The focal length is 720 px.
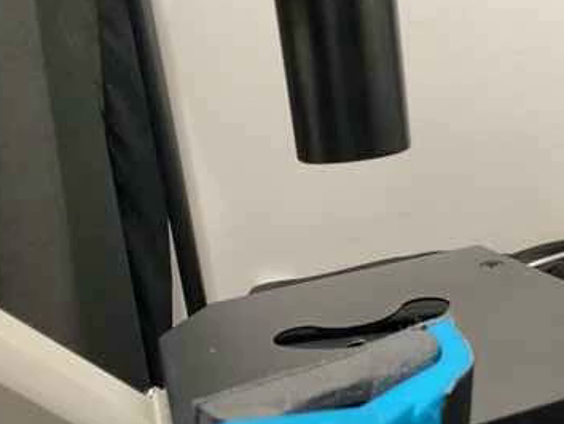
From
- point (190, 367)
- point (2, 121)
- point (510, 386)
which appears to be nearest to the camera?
point (510, 386)

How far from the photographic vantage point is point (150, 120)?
96.0 cm

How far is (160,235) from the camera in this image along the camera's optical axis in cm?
98.3

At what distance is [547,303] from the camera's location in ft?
0.958

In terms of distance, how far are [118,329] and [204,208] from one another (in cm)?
19.6

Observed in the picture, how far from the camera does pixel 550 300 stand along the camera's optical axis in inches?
11.63

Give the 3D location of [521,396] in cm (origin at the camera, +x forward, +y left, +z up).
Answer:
(22.2, -7.7, -5.9)

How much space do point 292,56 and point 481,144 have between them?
0.717 metres

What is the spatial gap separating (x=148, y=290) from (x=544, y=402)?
0.819m

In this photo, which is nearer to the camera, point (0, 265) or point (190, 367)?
point (190, 367)

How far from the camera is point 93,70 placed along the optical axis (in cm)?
94.6

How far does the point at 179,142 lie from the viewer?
0.974 meters

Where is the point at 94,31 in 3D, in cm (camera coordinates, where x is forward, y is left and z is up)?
(96.1, 23.7, 23.0)

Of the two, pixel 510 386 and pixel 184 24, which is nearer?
pixel 510 386

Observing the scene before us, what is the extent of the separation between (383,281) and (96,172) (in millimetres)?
658

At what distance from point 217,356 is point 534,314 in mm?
133

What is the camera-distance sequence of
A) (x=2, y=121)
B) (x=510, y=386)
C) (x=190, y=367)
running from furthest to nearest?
(x=2, y=121), (x=190, y=367), (x=510, y=386)

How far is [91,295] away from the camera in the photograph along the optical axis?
93.9 cm

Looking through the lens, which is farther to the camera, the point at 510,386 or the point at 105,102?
the point at 105,102

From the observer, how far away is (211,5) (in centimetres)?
93.2

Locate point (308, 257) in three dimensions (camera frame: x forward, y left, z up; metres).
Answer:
(0.979, -0.036, -0.062)

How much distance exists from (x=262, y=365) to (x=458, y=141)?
70.2cm

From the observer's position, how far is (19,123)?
2.822 ft
